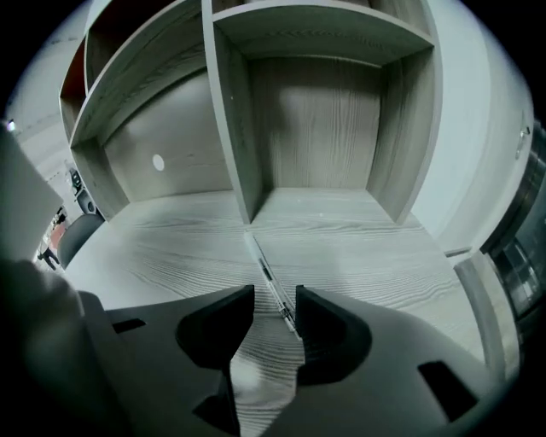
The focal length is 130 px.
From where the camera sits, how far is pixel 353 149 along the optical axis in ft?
0.702

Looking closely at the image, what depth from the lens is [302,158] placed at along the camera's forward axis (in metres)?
0.243

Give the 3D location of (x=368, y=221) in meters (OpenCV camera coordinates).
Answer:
(0.147, 0.001, 0.173)

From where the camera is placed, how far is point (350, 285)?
4.25 inches

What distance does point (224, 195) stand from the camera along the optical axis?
0.287 m

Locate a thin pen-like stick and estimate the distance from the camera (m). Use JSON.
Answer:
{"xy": [268, 278], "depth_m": 0.124}

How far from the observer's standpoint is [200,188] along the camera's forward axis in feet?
1.038

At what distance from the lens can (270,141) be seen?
230mm

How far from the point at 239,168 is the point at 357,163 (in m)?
0.239

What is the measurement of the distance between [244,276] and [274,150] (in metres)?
0.232

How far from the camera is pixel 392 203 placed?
0.562ft

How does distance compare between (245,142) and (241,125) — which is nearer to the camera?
(241,125)

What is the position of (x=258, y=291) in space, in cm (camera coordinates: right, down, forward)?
(-1.4, 6.8, 11.4)

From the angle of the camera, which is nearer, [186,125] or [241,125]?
[241,125]

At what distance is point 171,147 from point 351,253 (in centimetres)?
43.1

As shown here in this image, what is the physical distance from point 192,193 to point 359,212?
1.336 feet

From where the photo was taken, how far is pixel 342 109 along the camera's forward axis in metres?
0.173

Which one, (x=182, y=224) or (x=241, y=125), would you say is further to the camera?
(x=182, y=224)
